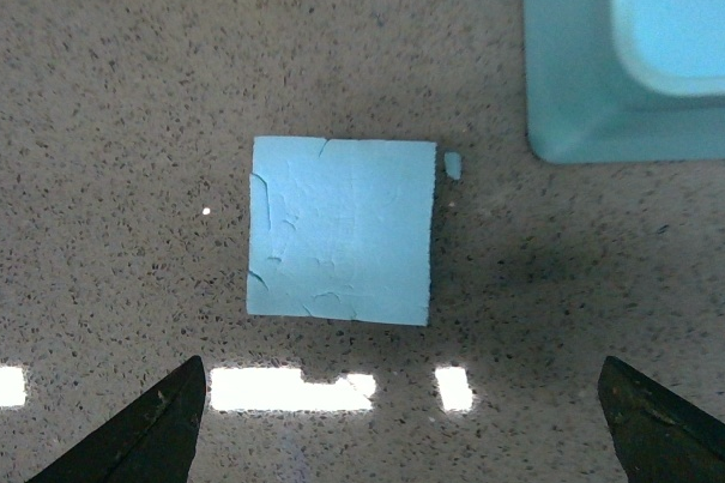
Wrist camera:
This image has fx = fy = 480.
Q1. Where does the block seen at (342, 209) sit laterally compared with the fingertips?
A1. Left by 1.2 cm

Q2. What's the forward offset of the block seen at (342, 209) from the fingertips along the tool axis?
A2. 6.4 cm

